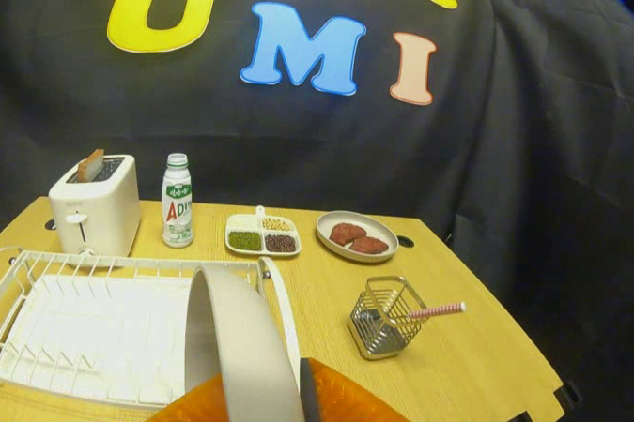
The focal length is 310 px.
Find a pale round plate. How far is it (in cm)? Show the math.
Location: (334, 218)
Endpoints: (317, 223), (396, 250)
Apparent size = √((396 − 317)² + (250 − 223)²) = 83 px
Physical size ≈ 19.5 cm
Distance from the camera = focal length × physical size ÷ apparent size = 310 × 19.5 ÷ 83 = 72.8 cm
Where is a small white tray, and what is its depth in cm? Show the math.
Location: (255, 222)
Endpoints: (226, 228), (298, 233)
Apparent size = √((298 − 226)² + (233 − 228)²) = 72 px
Physical size ≈ 15.7 cm
Distance from the camera = focal length × physical size ÷ apparent size = 310 × 15.7 ÷ 72 = 67.6 cm
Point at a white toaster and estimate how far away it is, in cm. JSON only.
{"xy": [97, 205], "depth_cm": 41.8}
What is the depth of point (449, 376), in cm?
35.8
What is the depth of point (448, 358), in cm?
39.0
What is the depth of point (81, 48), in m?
0.509
